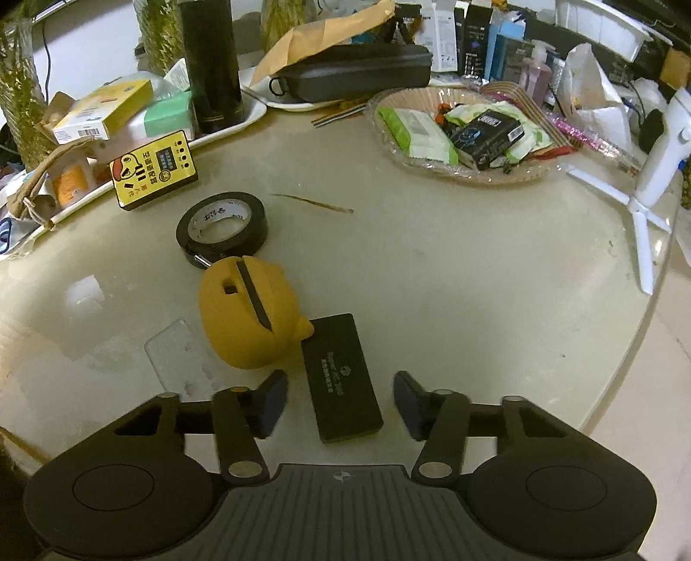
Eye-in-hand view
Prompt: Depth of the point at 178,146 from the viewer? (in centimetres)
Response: Around 26.3 cm

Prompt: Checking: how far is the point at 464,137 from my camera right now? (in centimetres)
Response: Around 28.1 cm

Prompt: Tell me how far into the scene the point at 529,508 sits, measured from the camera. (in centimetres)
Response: Around 4.1 cm

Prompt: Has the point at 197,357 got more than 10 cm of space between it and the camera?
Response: Yes

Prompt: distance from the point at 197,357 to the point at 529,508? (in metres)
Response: Around 0.189 m

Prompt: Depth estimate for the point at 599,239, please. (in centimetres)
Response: Around 25.0 cm

